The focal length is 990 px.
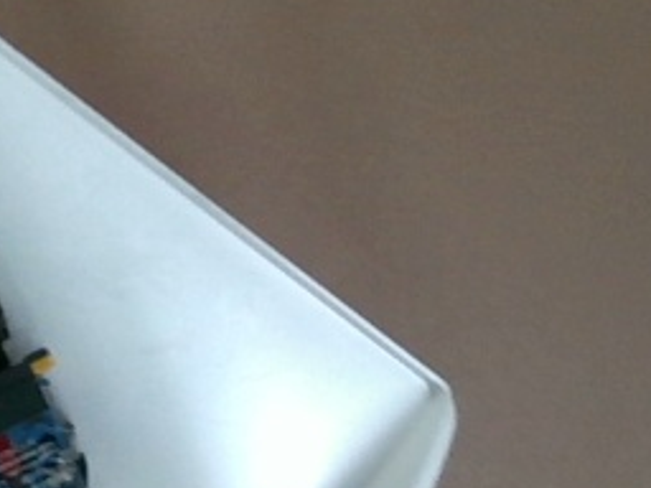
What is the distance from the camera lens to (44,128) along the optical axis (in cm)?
28.7

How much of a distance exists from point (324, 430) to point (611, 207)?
154 millimetres

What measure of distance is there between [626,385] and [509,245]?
6.6 centimetres

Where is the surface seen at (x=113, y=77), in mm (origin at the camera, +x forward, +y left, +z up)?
(358, 79, 61)

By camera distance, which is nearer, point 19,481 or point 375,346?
point 19,481

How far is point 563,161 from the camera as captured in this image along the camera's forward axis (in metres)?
0.383

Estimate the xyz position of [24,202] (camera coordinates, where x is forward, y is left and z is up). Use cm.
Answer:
(28.3, 8.9, 1.3)

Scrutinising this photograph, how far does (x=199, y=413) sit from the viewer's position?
0.287m

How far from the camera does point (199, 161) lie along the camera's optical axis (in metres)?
0.359

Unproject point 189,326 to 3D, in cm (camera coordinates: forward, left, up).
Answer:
(28.9, 4.1, -2.4)

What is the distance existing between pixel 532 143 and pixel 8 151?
0.195m

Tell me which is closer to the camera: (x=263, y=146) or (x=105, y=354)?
(x=105, y=354)

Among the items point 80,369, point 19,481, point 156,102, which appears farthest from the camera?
point 156,102

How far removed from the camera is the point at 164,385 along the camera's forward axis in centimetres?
28.5

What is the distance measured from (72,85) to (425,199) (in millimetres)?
136

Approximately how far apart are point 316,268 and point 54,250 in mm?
109

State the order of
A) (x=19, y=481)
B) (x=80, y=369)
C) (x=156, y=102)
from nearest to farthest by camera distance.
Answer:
(x=19, y=481) < (x=80, y=369) < (x=156, y=102)

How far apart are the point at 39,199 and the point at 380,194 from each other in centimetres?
13.4

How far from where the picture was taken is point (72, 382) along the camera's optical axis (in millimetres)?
280

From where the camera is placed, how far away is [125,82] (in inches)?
14.11

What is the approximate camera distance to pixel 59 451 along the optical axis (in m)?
0.252

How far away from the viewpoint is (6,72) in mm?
286

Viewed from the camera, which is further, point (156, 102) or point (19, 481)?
point (156, 102)
